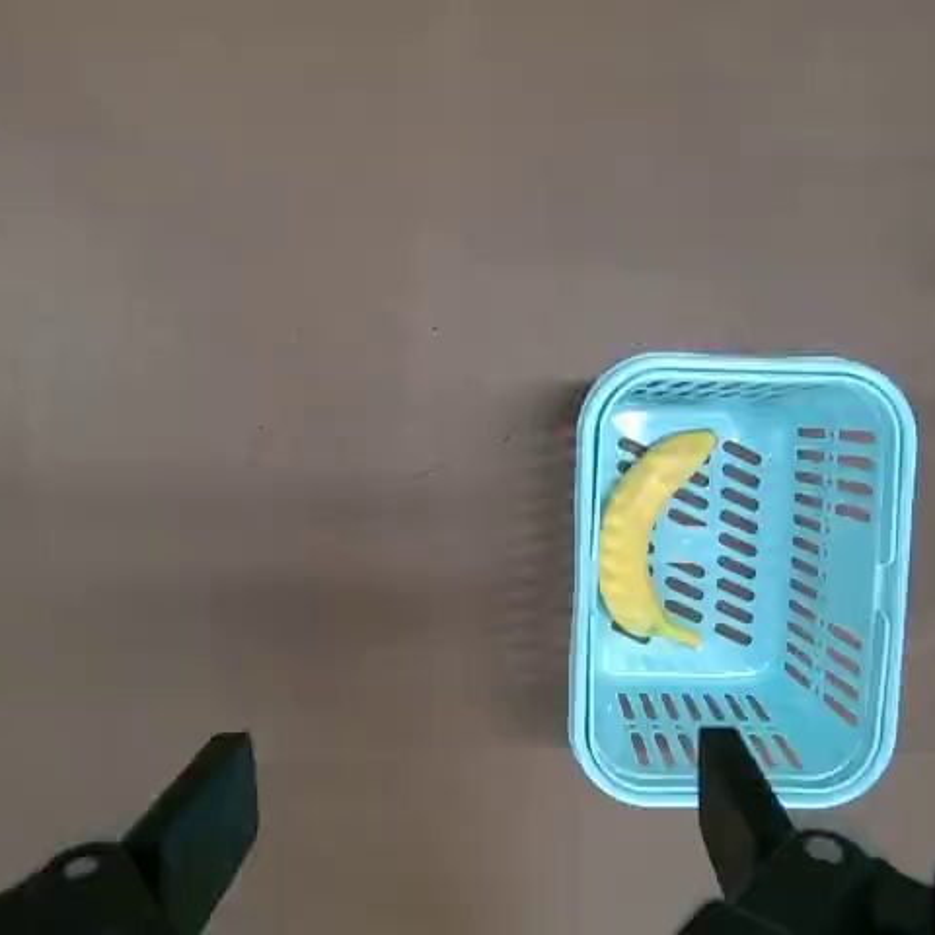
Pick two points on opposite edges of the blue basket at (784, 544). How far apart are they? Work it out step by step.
Real span ≈ 19.8 cm
Edge pixels: (577, 577), (904, 587)
Apparent span = √((904 - 577)² + (587 - 577)²) = 327 px
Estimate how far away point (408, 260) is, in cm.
57.6
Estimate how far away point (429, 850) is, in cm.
61.0
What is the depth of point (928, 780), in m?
0.62
